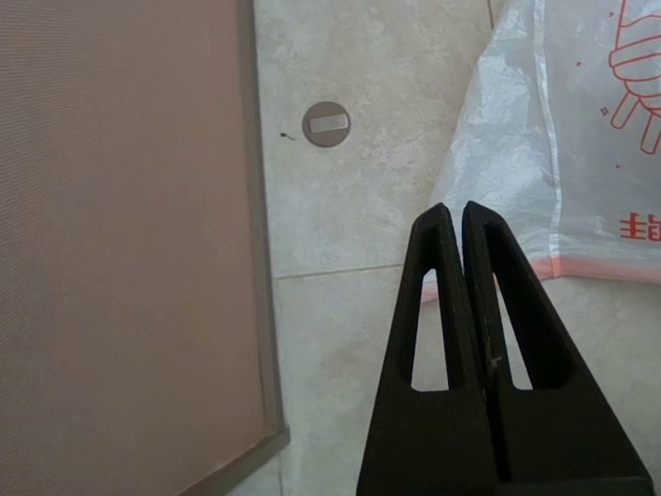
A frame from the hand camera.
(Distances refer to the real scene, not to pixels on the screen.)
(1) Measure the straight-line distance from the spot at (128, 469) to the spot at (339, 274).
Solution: 0.34m.
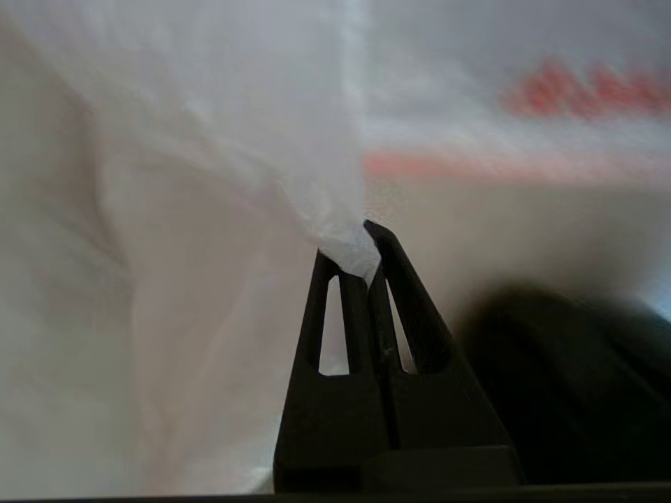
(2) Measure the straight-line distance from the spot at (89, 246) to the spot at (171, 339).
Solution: 0.10m.
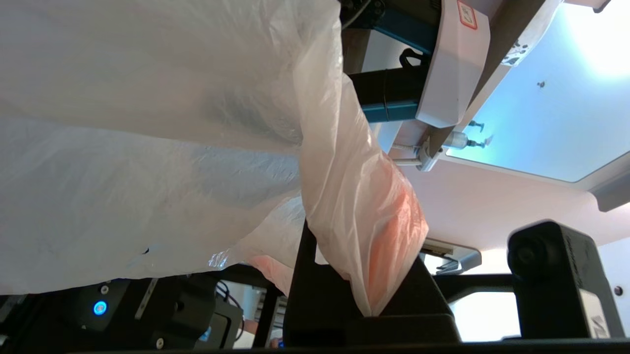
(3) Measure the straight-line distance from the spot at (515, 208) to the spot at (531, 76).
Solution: 0.88m.
